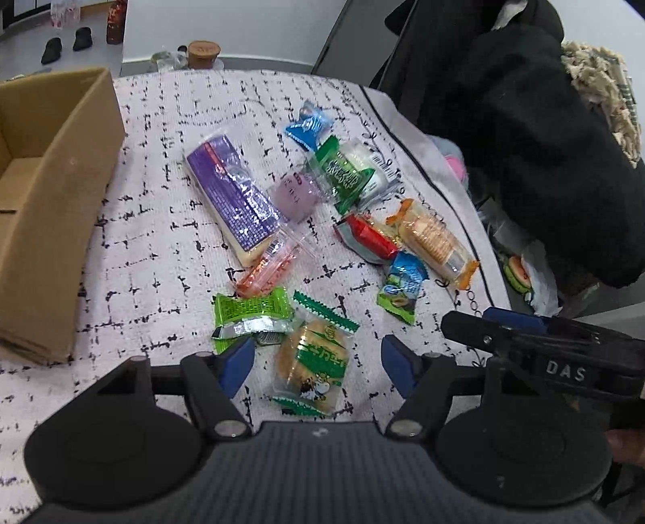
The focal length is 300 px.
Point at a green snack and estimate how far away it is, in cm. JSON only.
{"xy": [343, 177], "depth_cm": 25.6}
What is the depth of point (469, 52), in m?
0.298
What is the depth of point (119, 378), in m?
0.075
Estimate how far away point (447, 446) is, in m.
0.051
